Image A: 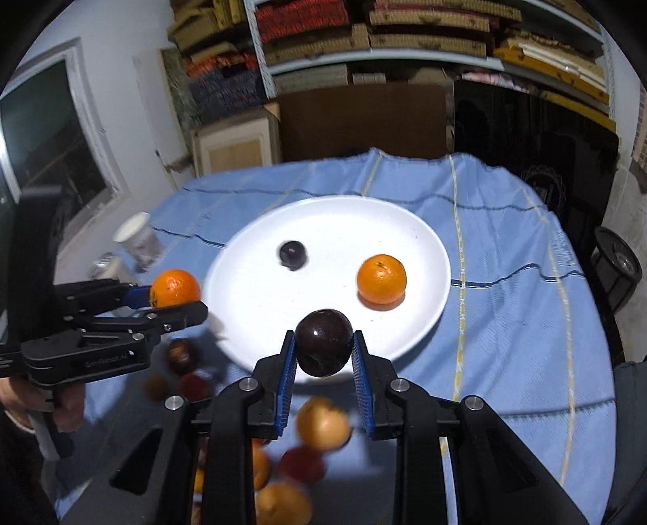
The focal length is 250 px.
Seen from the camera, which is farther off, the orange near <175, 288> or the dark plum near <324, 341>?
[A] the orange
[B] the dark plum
A
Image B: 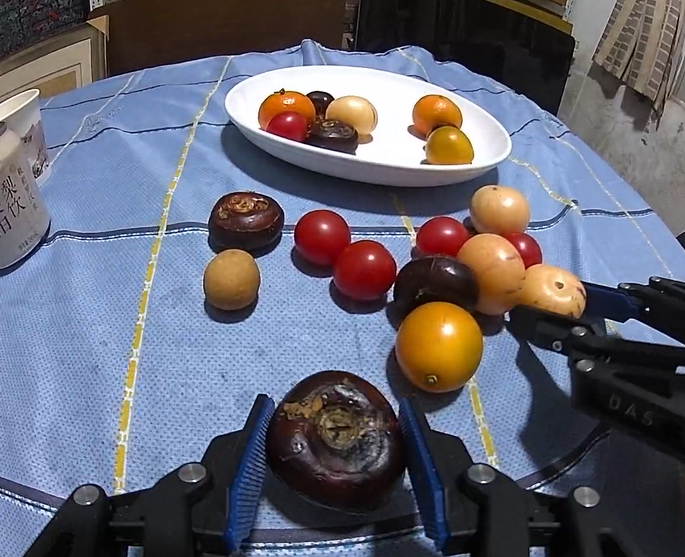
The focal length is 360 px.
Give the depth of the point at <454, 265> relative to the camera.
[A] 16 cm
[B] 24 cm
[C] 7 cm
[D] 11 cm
A
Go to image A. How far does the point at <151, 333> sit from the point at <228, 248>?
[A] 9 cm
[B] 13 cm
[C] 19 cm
C
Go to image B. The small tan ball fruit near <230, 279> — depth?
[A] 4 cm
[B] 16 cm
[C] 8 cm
B
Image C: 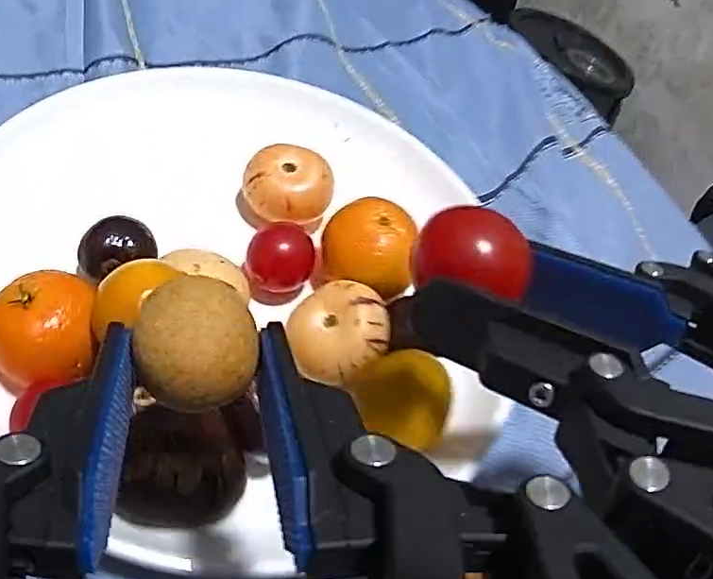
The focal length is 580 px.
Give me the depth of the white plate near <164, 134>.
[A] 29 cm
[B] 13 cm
A
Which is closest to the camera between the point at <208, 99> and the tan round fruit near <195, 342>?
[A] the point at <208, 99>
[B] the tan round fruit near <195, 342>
B
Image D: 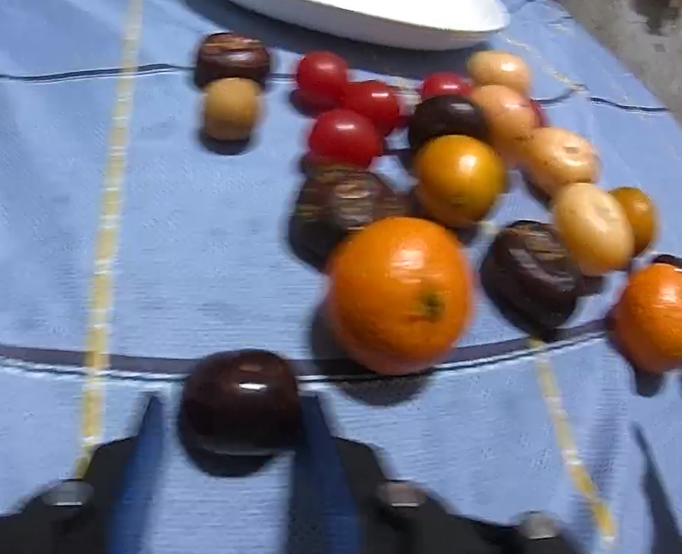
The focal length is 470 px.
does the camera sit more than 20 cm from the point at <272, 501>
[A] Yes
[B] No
B
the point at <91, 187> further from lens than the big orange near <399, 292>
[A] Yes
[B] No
A
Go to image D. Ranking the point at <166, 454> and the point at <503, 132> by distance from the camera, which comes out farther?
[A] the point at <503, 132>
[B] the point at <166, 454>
A
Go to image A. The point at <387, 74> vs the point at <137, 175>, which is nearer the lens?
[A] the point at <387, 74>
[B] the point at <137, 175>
A
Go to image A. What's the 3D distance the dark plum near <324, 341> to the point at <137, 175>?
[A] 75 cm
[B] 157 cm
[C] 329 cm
B
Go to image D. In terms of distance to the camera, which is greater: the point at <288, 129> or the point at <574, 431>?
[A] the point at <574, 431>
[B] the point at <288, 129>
B
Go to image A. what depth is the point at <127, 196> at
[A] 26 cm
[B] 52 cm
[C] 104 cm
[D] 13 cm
C
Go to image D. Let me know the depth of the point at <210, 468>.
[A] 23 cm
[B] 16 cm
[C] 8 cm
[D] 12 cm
D
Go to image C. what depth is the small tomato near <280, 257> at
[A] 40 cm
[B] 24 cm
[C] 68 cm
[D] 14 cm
B
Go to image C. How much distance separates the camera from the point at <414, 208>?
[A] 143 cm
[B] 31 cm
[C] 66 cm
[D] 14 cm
B
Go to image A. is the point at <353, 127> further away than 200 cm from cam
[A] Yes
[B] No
B
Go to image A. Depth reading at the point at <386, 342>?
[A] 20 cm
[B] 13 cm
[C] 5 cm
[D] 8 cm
A
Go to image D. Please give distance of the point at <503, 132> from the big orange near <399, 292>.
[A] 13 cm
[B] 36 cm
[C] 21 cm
A
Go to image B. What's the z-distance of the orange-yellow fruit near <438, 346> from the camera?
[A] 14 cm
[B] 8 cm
A
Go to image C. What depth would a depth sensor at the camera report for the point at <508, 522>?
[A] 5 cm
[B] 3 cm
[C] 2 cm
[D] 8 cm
D
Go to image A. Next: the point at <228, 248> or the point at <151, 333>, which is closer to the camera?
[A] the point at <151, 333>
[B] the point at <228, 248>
A
